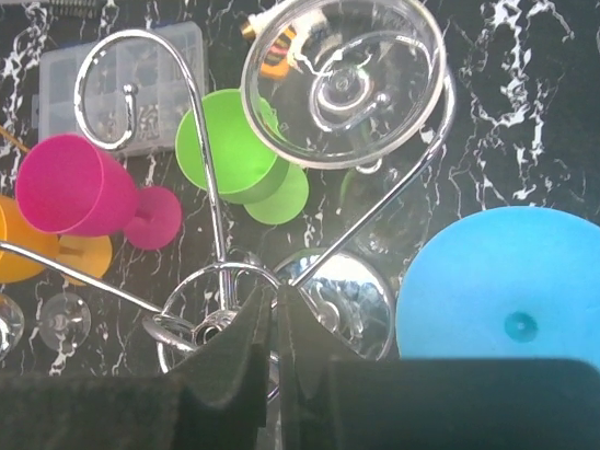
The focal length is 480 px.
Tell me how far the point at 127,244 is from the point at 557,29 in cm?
51.8

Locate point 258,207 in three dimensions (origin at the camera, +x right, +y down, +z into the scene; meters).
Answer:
(-0.046, -0.019, 0.518)

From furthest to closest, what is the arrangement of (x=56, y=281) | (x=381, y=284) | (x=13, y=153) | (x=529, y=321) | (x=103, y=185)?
1. (x=13, y=153)
2. (x=56, y=281)
3. (x=381, y=284)
4. (x=103, y=185)
5. (x=529, y=321)

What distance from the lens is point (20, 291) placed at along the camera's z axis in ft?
1.830

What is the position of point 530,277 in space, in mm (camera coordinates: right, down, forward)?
(73, 17, 153)

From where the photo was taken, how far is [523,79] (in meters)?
0.495

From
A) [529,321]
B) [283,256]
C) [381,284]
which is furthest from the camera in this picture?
[283,256]

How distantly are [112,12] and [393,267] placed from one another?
1.554 feet

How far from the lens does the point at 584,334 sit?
5.70 inches

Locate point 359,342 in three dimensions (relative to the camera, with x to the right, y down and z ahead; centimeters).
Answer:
(5.7, 11.4, 46.3)

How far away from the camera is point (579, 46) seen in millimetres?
490

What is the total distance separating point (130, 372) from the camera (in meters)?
0.517

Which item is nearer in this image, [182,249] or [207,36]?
[182,249]

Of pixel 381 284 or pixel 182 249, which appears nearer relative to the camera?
pixel 381 284

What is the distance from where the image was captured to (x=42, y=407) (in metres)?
0.039

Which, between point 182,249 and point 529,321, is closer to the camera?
point 529,321

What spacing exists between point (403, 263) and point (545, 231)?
0.332 meters

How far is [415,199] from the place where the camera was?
494mm

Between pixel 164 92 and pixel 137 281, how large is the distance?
0.706ft

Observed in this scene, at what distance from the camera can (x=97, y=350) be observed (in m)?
0.528

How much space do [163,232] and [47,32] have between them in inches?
12.86

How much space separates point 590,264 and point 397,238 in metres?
0.341

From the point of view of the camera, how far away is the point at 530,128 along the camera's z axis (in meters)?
0.485
